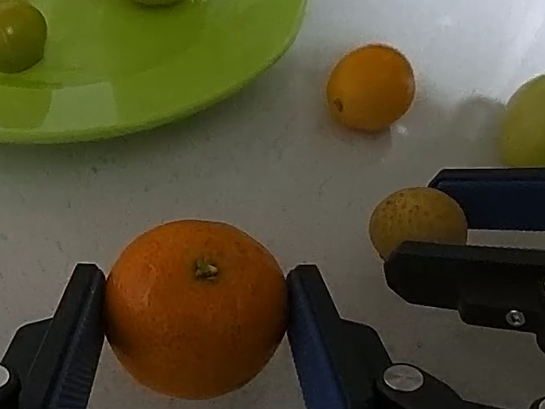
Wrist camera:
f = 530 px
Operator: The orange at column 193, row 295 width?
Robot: 1.5 inches
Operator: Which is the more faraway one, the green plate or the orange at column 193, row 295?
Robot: The green plate
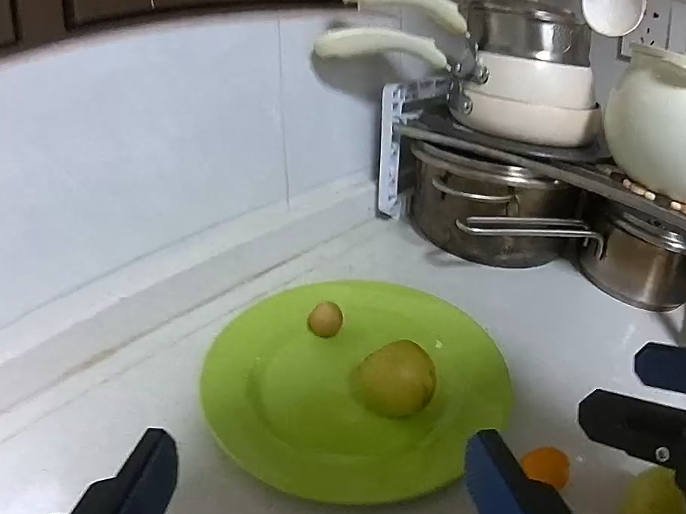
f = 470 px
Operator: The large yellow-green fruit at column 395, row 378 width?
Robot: 2.2 inches
